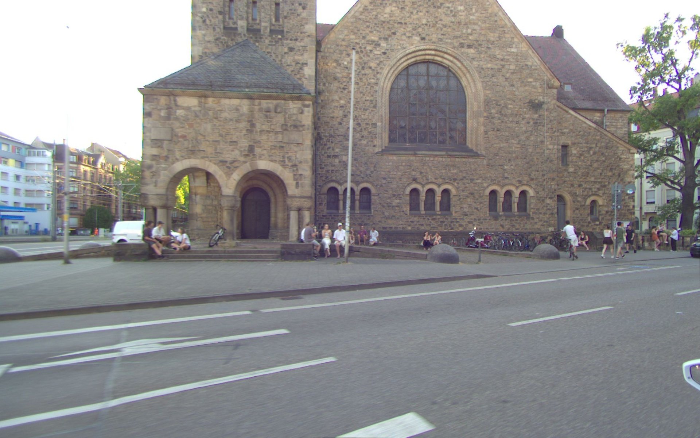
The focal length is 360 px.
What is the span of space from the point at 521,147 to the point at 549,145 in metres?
1.95

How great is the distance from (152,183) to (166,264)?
4759 mm

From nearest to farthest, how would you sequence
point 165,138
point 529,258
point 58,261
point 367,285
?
point 367,285 → point 58,261 → point 165,138 → point 529,258

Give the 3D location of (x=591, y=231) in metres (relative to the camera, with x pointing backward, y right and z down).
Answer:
(-23.30, 15.48, 0.64)

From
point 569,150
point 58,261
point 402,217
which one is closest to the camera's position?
point 58,261

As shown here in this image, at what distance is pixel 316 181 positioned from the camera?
22.5m

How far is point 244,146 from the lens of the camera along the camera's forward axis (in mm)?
15193

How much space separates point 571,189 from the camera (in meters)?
25.3

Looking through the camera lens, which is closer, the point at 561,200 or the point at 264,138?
the point at 264,138

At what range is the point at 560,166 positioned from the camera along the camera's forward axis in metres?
25.2

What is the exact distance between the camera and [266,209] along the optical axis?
70.7 feet

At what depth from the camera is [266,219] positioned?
2150cm

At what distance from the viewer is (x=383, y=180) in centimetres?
2291

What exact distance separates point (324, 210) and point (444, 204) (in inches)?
312

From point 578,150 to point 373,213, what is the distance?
15.4m

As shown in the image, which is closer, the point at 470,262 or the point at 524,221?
the point at 470,262

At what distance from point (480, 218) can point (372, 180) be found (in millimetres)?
7508

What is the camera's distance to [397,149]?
2309 cm

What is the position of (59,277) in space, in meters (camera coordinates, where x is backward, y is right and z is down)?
(-9.10, -7.43, 1.35)

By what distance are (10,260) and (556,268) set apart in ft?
66.0

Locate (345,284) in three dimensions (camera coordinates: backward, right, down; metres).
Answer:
(-9.23, -0.19, 1.55)

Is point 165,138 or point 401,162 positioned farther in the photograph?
point 401,162

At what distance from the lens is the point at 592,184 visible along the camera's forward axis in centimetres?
2543
